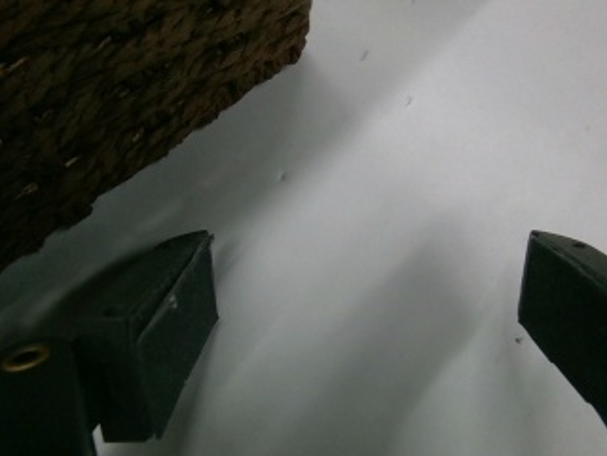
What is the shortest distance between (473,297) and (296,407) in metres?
0.055

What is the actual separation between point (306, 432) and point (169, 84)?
0.280 feet

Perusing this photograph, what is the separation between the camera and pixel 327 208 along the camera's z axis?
115 millimetres

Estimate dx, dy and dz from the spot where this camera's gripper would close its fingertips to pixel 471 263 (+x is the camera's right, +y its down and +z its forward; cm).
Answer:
(3.1, 0.2, 0.1)

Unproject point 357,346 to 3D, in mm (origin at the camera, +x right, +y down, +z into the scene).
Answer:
(14, 30, 102)

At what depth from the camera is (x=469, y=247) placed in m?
0.116

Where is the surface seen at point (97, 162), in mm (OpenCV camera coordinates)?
(-46, -15, 95)

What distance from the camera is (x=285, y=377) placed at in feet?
0.322

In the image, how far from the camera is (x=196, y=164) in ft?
0.377

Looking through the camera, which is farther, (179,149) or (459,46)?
(459,46)

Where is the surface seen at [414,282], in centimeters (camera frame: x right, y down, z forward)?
(3.0, 1.5, 11.0)

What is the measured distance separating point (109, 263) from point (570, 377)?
0.103 metres

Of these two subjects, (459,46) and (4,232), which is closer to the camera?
(4,232)

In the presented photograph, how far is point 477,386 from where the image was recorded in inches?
4.02

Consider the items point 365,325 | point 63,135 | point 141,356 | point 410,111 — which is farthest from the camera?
point 410,111

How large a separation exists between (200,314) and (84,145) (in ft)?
0.143

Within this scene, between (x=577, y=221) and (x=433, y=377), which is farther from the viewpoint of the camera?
(x=577, y=221)

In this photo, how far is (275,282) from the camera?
106mm

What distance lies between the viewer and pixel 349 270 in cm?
10.9

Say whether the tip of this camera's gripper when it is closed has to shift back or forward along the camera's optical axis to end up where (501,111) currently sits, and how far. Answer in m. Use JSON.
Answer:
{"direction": "forward", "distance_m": 0.022}

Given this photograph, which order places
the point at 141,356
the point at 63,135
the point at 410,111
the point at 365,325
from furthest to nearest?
the point at 410,111 → the point at 365,325 → the point at 63,135 → the point at 141,356

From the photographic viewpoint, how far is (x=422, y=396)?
10.0cm

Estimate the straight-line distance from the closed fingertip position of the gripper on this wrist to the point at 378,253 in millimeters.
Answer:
4

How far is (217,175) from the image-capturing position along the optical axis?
0.376 ft

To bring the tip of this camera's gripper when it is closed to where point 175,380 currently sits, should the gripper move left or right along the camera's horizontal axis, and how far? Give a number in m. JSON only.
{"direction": "left", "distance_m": 0.039}

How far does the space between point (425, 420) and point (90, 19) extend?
0.109 m

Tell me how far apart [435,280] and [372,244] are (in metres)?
0.020
